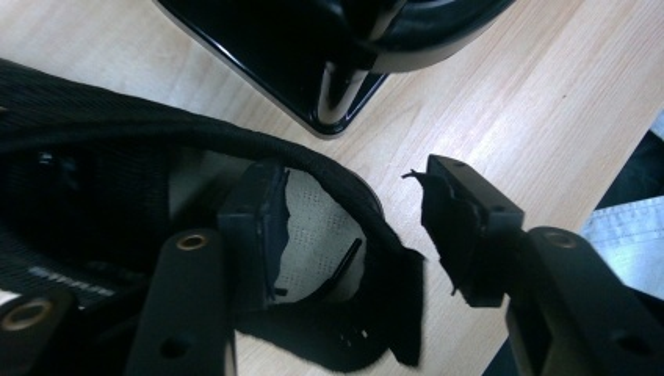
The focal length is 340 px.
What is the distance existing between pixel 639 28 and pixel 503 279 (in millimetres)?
245

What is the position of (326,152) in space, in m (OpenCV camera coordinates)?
(-0.003, -0.020, 0.194)

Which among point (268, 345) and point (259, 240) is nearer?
point (259, 240)

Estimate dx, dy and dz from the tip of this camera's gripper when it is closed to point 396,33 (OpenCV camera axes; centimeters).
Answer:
(0.7, -4.3, -2.2)

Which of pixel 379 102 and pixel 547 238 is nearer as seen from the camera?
pixel 547 238

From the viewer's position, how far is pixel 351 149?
196 millimetres

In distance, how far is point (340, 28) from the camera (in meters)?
0.086

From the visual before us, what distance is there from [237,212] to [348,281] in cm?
12.4

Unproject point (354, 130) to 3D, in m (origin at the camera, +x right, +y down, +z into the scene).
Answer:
(0.013, -0.033, 0.197)

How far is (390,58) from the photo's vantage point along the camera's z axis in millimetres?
96

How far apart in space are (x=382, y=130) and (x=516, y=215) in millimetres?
128

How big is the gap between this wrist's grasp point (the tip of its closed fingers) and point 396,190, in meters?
0.091

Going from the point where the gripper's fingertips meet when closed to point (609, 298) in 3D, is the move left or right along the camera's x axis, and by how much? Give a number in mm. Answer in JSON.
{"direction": "right", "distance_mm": 38}

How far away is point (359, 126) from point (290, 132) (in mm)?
40

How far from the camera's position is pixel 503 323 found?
0.658ft

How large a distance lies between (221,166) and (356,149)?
0.075m

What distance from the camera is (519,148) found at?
20.7 cm

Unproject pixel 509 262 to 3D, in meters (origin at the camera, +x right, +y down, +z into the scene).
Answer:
(0.043, 0.018, 0.082)

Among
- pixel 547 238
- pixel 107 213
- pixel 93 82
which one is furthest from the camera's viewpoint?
pixel 93 82

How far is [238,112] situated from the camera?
0.623 feet

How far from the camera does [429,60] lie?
0.106 meters

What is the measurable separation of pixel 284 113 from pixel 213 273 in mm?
140

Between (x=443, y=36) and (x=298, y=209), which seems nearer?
(x=443, y=36)

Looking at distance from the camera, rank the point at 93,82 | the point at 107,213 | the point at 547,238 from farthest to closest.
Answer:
the point at 93,82, the point at 107,213, the point at 547,238

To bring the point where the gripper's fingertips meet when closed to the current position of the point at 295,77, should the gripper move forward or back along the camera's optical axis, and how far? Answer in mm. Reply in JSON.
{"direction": "forward", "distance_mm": 74}

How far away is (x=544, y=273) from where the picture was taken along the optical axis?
0.065 metres

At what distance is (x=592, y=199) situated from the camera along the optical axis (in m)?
0.210
